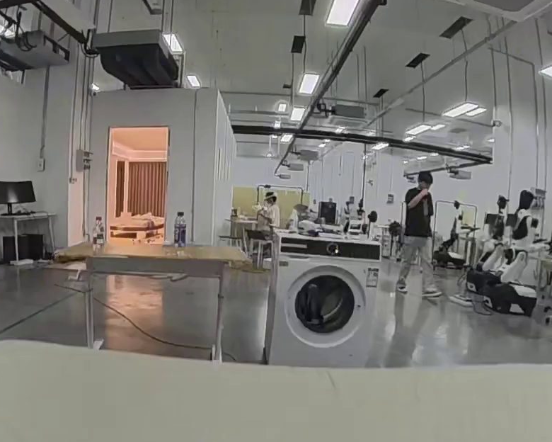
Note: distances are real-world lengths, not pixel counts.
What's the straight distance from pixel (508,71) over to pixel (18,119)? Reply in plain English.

The straight-line distance between pixel (508,71) and pixel (18,119) is 8.61 m.

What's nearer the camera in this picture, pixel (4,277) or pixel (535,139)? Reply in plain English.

The nearer to the camera, of pixel (4,277) and pixel (535,139), is pixel (4,277).

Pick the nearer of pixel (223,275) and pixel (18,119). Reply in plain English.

Out of pixel (223,275) and pixel (18,119), closest to the camera is pixel (223,275).

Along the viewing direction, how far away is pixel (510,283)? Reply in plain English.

Pixel (510,283) lies at roughly 4.63 m from the camera.

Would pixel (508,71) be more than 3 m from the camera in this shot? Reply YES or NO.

YES

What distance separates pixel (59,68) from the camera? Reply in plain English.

The estimated depth of pixel (59,68) from the camera is 5.98 m.

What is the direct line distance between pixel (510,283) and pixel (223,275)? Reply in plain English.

Pixel (223,275) lies at a distance from pixel (510,283) of about 4.16 m.

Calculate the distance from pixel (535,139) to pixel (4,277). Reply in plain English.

In the real scene, pixel (535,139) and pixel (4,277) are separated by 8.80 m, point to point.

